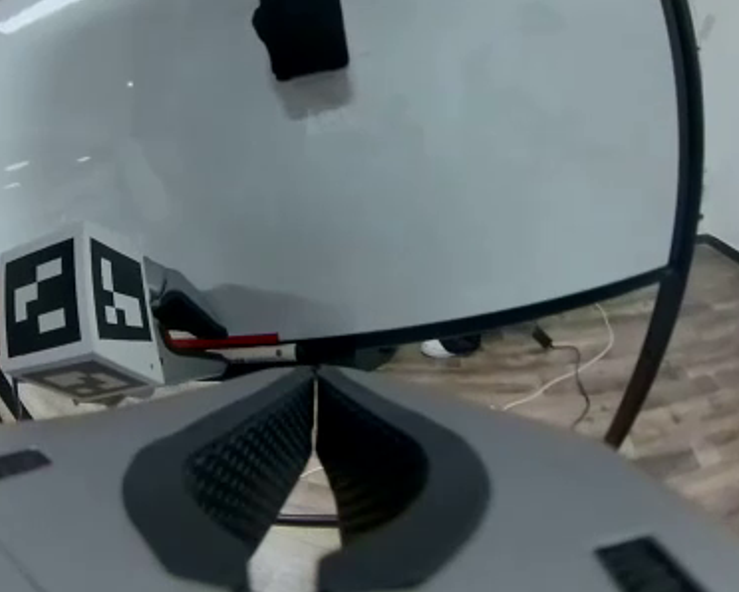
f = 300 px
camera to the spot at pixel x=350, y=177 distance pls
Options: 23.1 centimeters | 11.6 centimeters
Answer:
23.1 centimeters
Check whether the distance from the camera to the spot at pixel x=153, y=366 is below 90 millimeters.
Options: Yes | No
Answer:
No
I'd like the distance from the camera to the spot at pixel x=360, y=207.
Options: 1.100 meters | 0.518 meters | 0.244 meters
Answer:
0.244 meters
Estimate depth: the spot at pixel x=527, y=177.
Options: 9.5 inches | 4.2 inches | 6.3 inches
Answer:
9.5 inches
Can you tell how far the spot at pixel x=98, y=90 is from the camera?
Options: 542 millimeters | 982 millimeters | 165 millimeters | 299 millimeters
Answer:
165 millimeters
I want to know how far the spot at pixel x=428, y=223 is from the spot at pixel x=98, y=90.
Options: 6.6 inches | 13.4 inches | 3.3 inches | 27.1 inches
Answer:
13.4 inches
